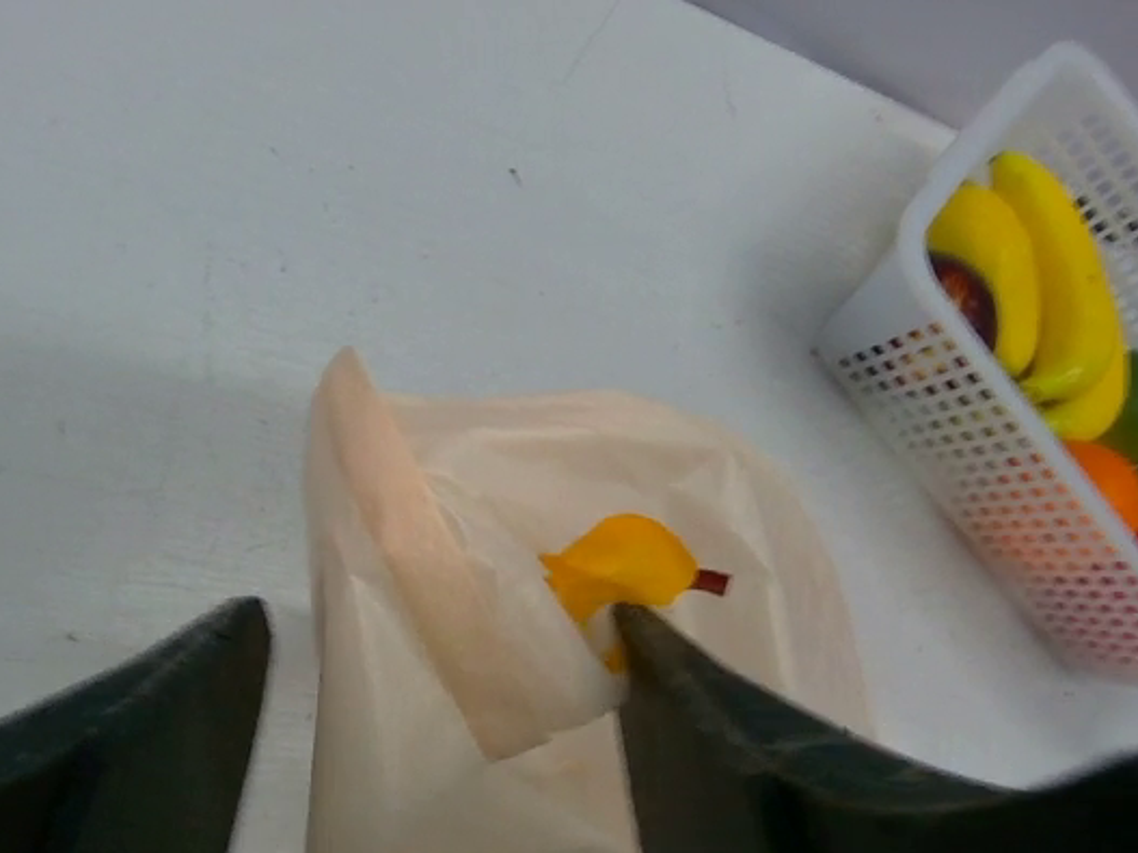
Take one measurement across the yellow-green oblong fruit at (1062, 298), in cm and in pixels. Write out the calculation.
Physical span ≈ 14.1 cm
Endpoints: (1044, 166), (1076, 395)
Span in pixels = √((1076 - 1044)² + (395 - 166)²) = 231 px
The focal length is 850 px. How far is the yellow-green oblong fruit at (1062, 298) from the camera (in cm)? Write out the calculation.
Depth = focal length · physical span / span in pixels = 850 · 14.1 / 231 = 51.9 cm
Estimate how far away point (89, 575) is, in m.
0.32
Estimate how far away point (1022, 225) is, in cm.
50.2
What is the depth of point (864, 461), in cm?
49.6
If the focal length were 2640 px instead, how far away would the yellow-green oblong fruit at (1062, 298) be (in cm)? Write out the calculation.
Depth = focal length · physical span / span in pixels = 2640 · 14.1 / 231 = 161.1 cm
